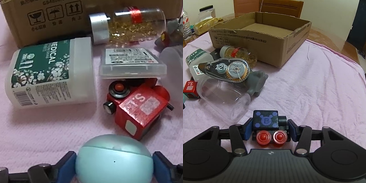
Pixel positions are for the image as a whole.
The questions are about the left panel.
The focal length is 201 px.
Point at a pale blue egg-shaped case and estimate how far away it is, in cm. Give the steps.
Location: (114, 165)
Opposite edges: (76, 161), (153, 173)
Apparent span = √((153 − 76)² + (173 − 161)²) = 78 px
True span ≈ 5.6 cm
Distance = focal length × true span / apparent span = 201 × 5.6 / 78 = 14.4 cm
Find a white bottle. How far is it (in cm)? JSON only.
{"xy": [53, 72], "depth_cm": 16.1}
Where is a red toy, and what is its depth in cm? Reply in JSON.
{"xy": [139, 104], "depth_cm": 16.1}
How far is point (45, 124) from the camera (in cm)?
18.0
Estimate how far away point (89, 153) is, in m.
0.139
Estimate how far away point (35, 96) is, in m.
0.168
